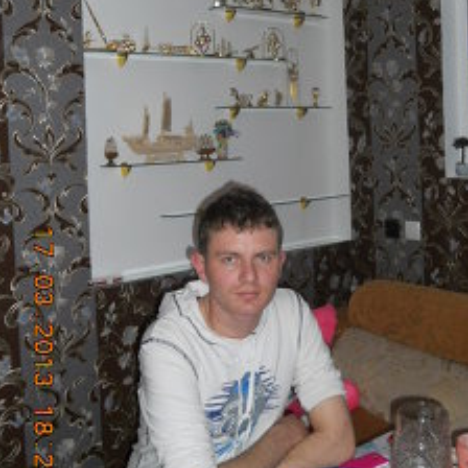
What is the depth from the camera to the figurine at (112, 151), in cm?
271.5
